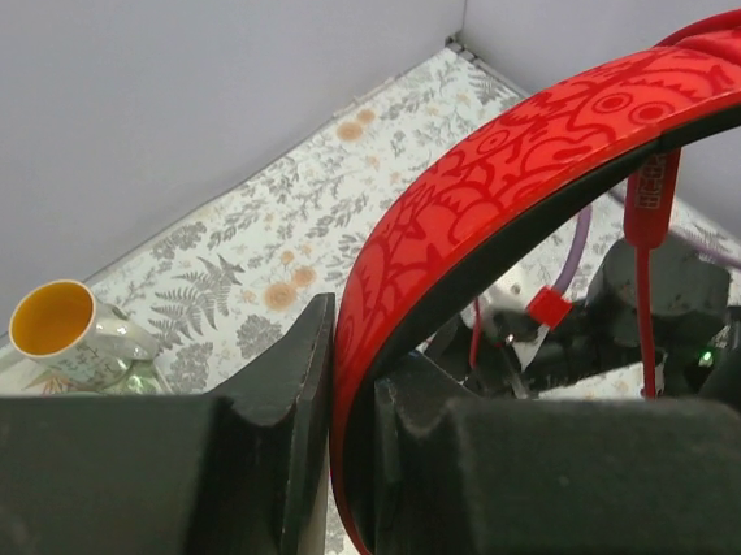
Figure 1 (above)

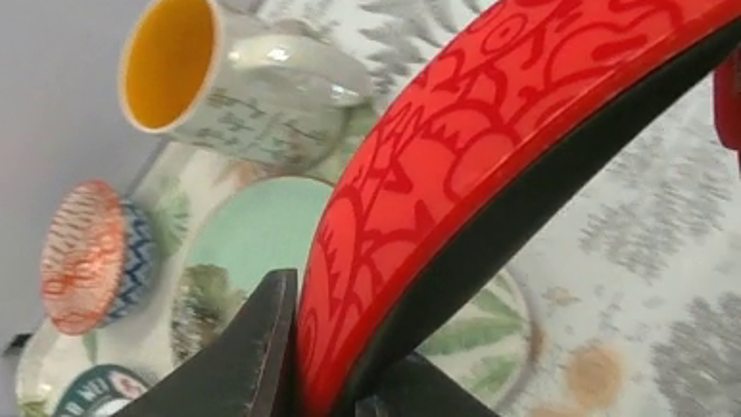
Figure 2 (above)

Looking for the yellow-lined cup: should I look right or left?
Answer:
left
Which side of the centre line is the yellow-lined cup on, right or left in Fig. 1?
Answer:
left
